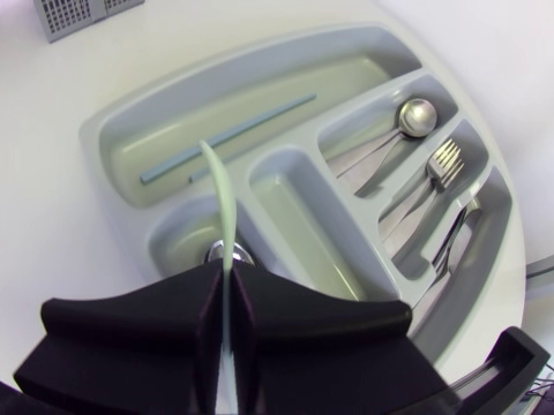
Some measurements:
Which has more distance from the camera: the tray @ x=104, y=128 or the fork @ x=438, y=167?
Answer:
the fork
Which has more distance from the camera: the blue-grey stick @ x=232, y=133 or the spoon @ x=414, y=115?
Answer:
the spoon
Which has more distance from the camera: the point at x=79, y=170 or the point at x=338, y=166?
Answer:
the point at x=338, y=166
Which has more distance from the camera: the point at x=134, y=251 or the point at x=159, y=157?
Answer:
the point at x=159, y=157
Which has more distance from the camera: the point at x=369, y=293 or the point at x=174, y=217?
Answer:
the point at x=369, y=293
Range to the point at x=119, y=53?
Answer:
19.9 centimeters
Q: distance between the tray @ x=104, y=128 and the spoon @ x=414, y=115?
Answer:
30.0 centimeters
